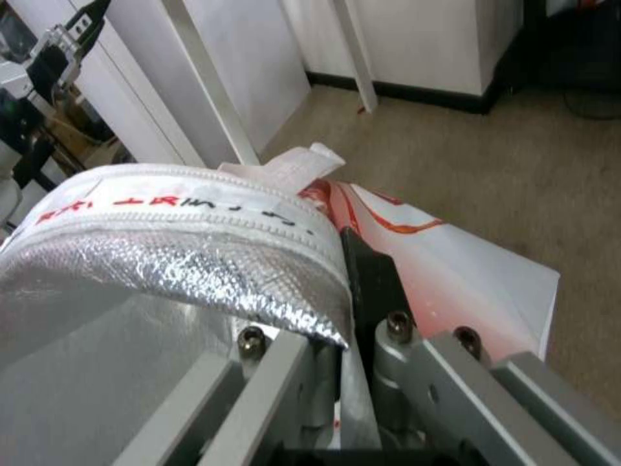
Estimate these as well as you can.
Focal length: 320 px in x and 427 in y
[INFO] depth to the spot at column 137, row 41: 1153 mm.
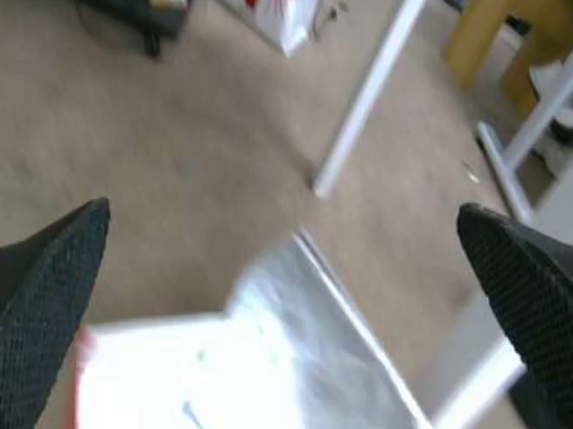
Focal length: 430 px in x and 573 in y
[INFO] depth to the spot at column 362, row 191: 1034 mm.
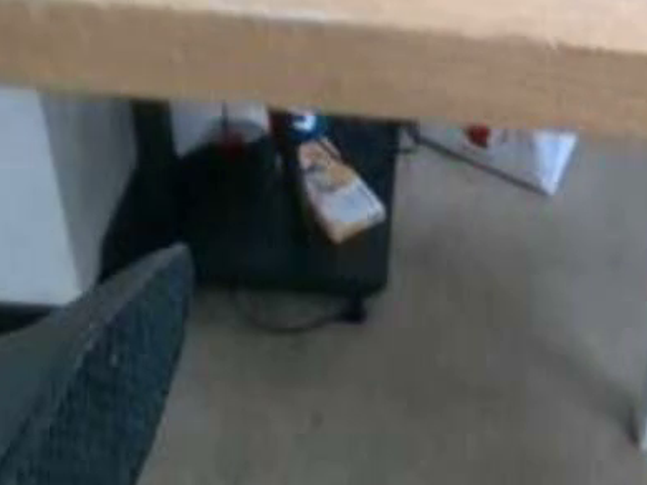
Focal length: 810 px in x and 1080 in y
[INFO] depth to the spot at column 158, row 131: 1190 mm.
